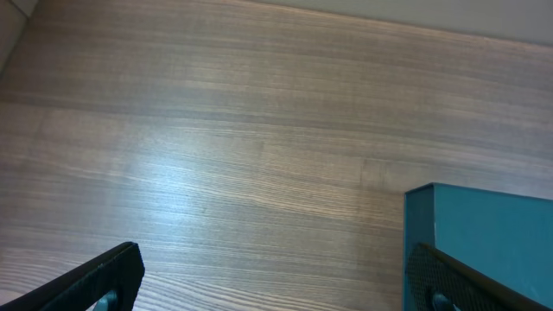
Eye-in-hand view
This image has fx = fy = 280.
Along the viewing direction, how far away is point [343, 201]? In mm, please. 432
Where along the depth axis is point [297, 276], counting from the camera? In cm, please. 40.1
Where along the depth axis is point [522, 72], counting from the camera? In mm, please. 507
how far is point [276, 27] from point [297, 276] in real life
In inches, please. 17.0
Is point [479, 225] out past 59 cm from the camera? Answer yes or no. No.
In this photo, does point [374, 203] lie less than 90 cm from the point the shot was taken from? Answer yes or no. Yes.
